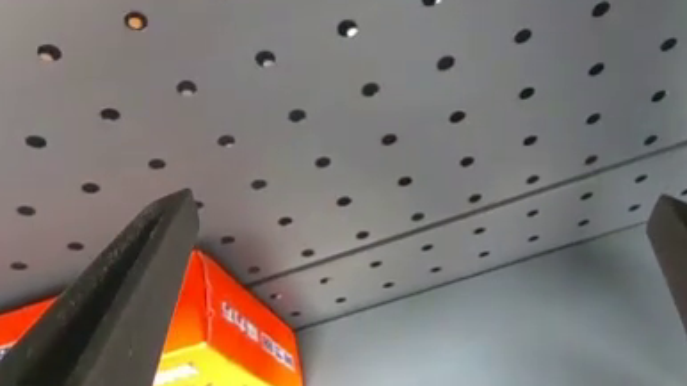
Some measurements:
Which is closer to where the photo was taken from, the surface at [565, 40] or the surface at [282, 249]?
the surface at [565, 40]
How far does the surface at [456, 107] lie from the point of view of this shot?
approximately 198 mm
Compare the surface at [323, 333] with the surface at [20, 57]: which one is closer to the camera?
the surface at [20, 57]
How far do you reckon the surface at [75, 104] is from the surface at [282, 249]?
approximately 101 mm
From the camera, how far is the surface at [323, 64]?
approximately 176 mm
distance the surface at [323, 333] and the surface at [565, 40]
approximately 188 mm
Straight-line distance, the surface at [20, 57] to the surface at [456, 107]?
approximately 127 mm
